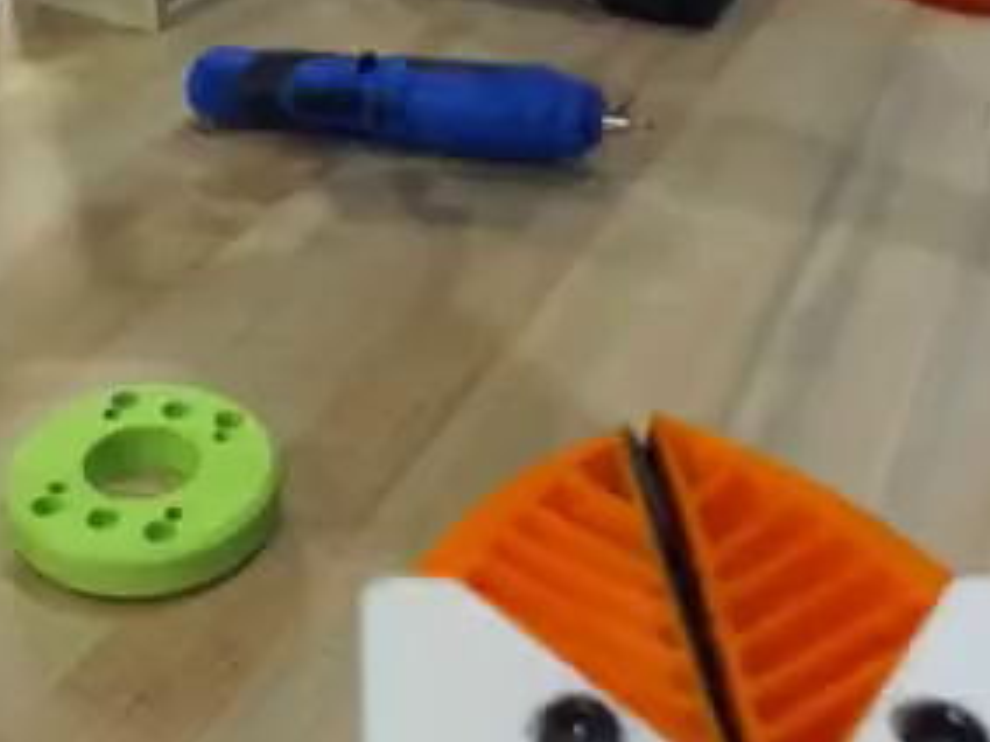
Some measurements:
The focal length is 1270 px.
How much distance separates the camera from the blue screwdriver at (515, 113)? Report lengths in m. 0.599
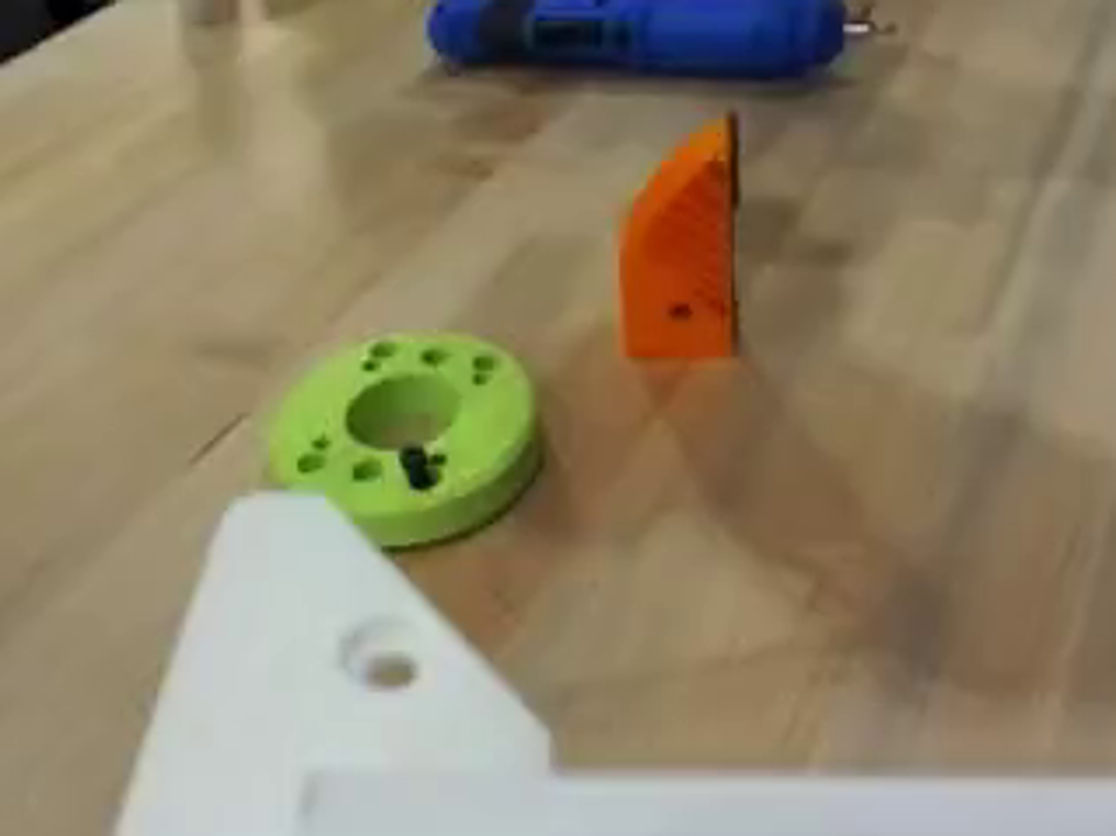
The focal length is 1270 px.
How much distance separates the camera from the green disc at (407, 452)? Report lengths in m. 0.391
